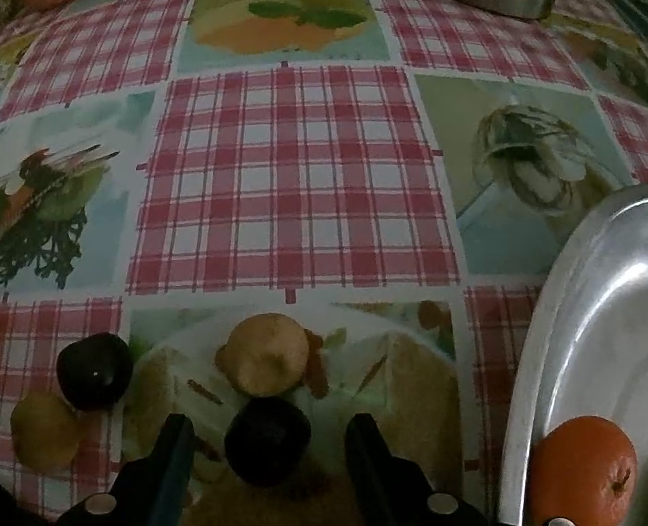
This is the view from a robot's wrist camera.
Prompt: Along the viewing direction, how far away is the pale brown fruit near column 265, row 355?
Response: 11.5 cm

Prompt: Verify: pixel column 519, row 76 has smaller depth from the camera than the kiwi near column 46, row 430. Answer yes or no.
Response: no

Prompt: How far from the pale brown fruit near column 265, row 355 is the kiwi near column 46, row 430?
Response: 7.5 cm

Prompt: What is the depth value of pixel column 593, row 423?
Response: 10.3 cm

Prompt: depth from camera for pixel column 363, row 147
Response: 17.8 cm

